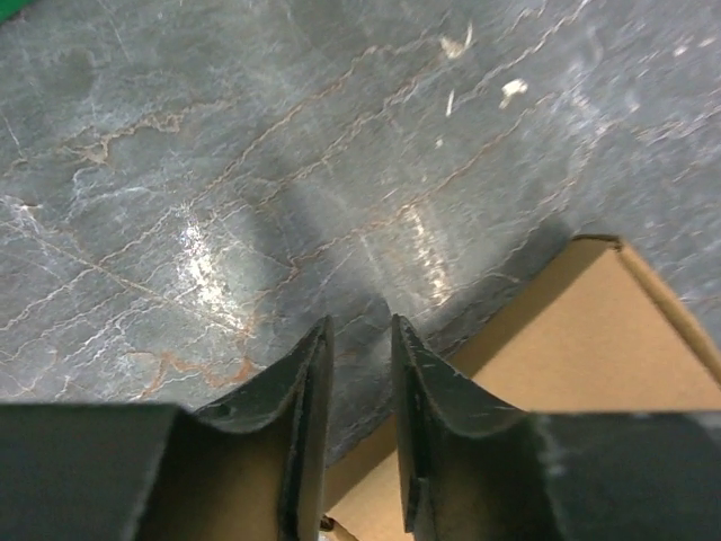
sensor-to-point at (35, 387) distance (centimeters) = 14.3
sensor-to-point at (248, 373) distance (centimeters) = 15.4
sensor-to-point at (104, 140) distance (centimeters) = 13.3
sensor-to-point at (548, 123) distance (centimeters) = 15.3
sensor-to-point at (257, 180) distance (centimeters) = 14.2
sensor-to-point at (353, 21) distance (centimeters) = 13.8
